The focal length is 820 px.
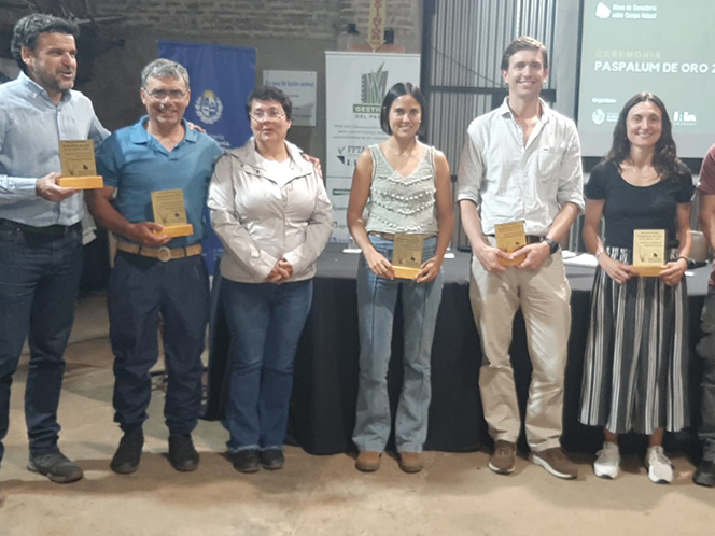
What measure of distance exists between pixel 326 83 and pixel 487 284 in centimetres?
359

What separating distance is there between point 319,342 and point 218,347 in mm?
492

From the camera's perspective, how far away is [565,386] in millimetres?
3141

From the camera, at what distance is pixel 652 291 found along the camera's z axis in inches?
111

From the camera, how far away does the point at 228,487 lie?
290cm

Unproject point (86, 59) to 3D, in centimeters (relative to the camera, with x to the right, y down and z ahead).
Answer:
(-225, -174, 696)

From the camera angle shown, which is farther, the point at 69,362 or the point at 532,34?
the point at 532,34

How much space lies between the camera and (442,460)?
10.4 ft

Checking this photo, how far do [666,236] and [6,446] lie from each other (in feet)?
8.65

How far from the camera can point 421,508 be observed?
2.73 m

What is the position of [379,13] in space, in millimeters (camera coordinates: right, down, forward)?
(170, -1934, 6197)

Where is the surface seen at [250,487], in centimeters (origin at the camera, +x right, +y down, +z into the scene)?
(-38, 77, 290)

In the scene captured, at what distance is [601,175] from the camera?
286 centimetres

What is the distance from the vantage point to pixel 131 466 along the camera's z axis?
301 centimetres

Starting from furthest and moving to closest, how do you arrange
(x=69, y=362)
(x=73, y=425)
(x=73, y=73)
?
1. (x=69, y=362)
2. (x=73, y=425)
3. (x=73, y=73)

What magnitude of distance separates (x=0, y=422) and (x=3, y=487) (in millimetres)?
291

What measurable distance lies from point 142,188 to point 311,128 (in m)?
4.23

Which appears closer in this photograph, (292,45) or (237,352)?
(237,352)

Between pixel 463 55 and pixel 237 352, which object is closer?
pixel 237 352

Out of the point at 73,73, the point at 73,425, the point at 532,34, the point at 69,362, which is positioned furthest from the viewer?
the point at 532,34

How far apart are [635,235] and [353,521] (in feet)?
4.38

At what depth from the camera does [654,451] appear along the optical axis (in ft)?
9.79

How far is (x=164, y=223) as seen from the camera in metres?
2.66
